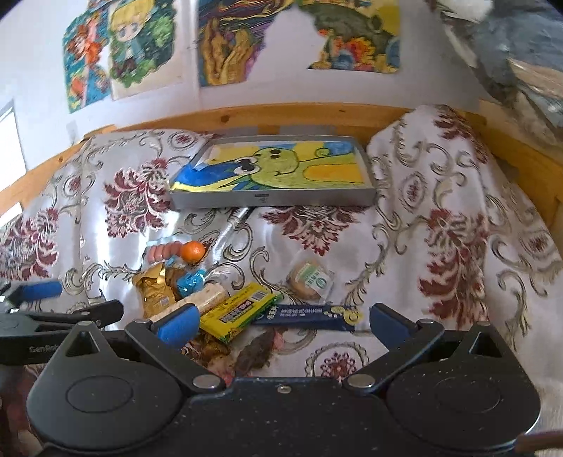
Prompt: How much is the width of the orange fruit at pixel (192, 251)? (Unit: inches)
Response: 1.4

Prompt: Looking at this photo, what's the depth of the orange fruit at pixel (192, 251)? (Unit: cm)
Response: 36.6

